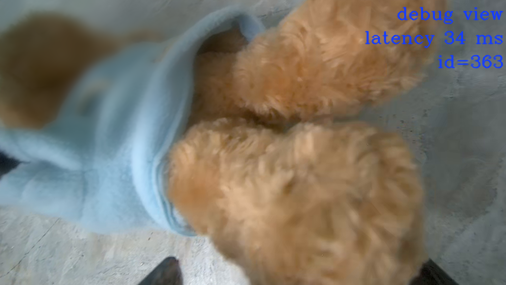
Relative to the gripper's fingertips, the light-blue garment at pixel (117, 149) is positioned eight centimetres left, two centimetres up and four centimetres forward.
